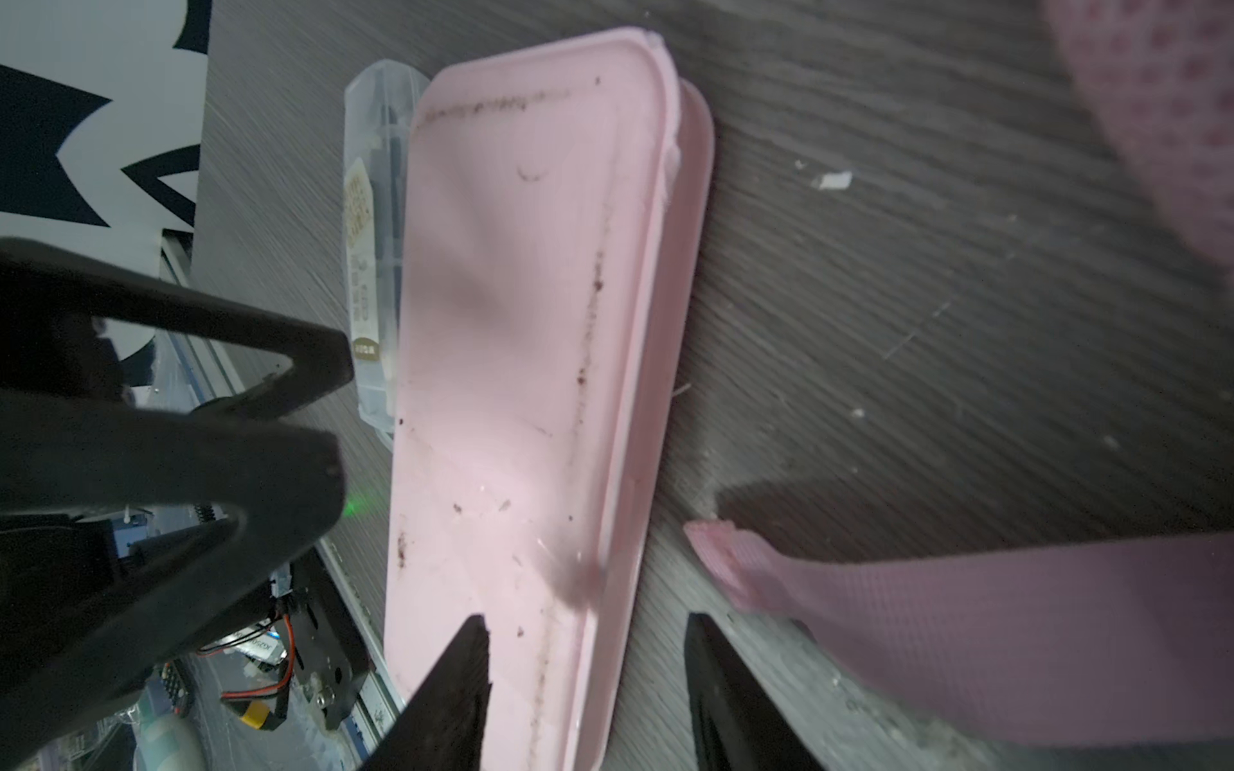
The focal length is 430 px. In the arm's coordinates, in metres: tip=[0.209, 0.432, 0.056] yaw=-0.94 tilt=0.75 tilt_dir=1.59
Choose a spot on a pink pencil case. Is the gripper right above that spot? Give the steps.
Pink pencil case: pixel (563, 142)
Spot straight below the gripper: (667, 567)
Offset right in the image ≈ -0.011 m
Offset up in the image ≈ 0.101 m
Image right, in the arm's axes = (cos(yaw), sin(yaw)) = (cos(-0.94), sin(-0.94)) = (0.590, -0.808)
Image up, in the arm's axes = (-sin(yaw), cos(yaw)) = (0.808, 0.590)
Move = offset right × image right + offset up × image up = -0.011 × (0.590, -0.808) + 0.101 × (0.808, 0.590) = (0.075, 0.068) m
New position = tip + move = (0.209, 0.432) + (0.075, 0.068) = (0.284, 0.500) m
Length of the move = √(0.075² + 0.068²) = 0.101 m
Lined up (within 0.02 m)? 0.101 ≥ 0.02, so no
